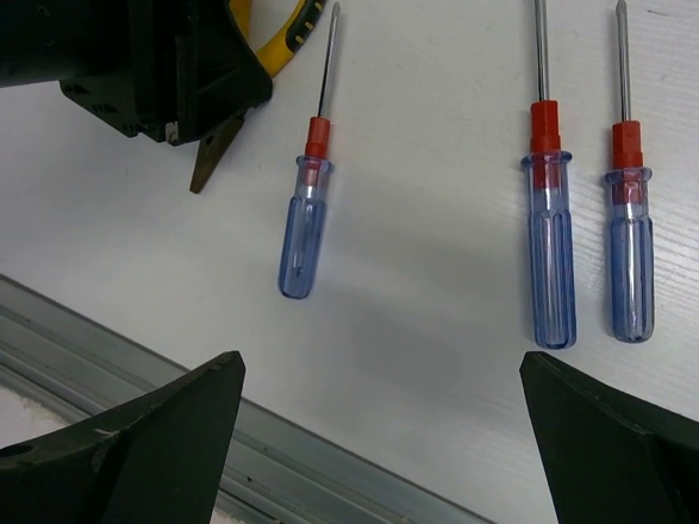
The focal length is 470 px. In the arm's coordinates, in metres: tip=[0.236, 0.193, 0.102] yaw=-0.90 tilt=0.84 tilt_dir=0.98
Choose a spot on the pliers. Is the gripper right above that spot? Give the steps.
Pliers: at (284, 44)
Where the gripper would land: (449, 320)
Error right in the image ≈ -0.091 m
Error up in the image ≈ 0.155 m
Image right, in the arm's axes = (cos(yaw), sin(yaw)) = (cos(-0.90), sin(-0.90)) = (0.622, -0.783)
Image up, in the arm's axes = (-sin(yaw), cos(yaw)) = (0.783, 0.622)
Move = error right · image right + error up · image up = -0.091 · (0.622, -0.783) + 0.155 · (0.783, 0.622) = (0.065, 0.168) m
Goal = tip + move = (0.236, 0.193) + (0.065, 0.168) = (0.301, 0.361) m
Length of the move = √(0.065² + 0.168²) = 0.180 m
Lined up (within 0.02 m)? 0.180 ≥ 0.02, so no
